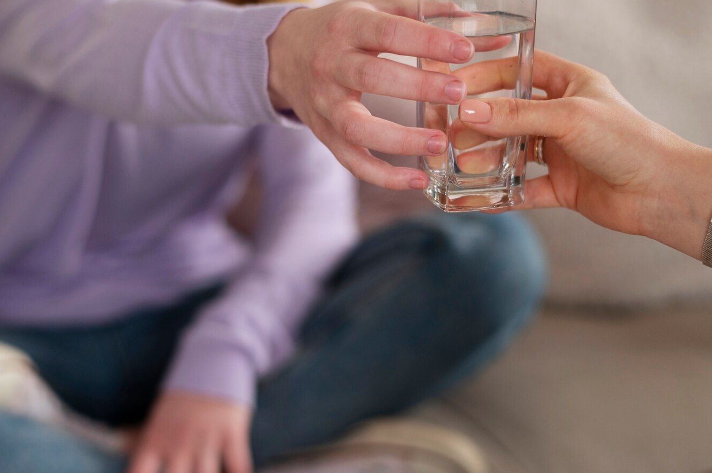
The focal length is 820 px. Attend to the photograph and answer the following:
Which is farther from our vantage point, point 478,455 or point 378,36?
point 478,455

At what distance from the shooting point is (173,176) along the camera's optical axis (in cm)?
110

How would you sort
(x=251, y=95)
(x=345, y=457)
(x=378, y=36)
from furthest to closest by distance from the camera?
(x=345, y=457)
(x=251, y=95)
(x=378, y=36)

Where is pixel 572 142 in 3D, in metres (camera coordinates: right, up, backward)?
(0.14, 0.06, -0.51)

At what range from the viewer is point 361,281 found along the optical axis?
104 cm

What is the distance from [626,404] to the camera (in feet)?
3.56

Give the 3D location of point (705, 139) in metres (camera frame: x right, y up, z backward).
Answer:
(0.45, 0.13, -1.04)

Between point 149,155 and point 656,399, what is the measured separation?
2.43 feet

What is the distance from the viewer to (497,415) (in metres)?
1.09

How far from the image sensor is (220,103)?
615mm

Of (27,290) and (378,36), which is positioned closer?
(378,36)

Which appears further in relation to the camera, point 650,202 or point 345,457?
point 345,457

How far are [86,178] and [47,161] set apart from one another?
50mm

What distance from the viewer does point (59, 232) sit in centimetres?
105

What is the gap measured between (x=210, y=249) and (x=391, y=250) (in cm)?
30

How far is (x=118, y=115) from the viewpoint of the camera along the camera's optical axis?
698mm

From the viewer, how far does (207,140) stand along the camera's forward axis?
1.07 metres

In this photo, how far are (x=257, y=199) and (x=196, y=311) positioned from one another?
311 millimetres

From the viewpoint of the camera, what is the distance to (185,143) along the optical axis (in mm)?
1061

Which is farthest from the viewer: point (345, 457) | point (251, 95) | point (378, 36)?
point (345, 457)

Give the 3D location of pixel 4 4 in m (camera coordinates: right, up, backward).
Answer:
(-0.35, 0.23, -0.83)

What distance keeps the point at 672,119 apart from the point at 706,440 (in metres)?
0.42

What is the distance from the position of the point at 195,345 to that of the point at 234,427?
12 cm
